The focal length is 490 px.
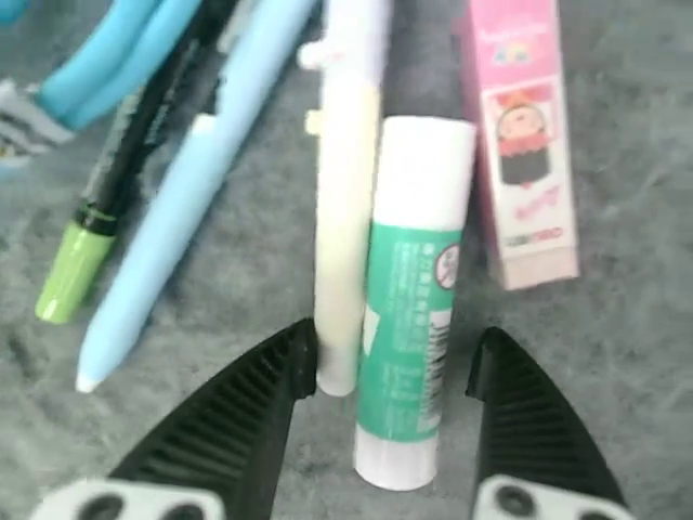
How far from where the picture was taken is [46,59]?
11.7 centimetres

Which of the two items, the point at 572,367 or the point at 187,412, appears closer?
the point at 187,412

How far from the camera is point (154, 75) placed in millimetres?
113

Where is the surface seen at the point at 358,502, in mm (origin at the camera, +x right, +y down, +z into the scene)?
(1, 67, 136)

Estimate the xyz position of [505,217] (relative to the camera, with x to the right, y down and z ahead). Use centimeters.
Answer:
(3.3, -1.0, 10.9)

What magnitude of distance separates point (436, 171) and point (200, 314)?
71mm

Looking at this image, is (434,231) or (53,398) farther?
(53,398)

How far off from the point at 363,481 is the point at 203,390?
6.0cm

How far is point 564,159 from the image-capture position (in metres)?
0.105

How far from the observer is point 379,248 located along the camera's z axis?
11.2 centimetres

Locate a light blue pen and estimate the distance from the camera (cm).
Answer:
(184, 206), 11.7 cm

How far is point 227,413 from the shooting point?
9.5cm

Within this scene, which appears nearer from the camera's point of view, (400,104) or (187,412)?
(187,412)

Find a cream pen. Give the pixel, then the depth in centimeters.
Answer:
[347,163], 11.0 centimeters

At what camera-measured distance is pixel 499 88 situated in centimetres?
10.3

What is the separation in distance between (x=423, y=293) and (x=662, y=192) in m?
0.062

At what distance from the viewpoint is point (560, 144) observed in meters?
0.105

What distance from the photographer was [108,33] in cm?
9.8
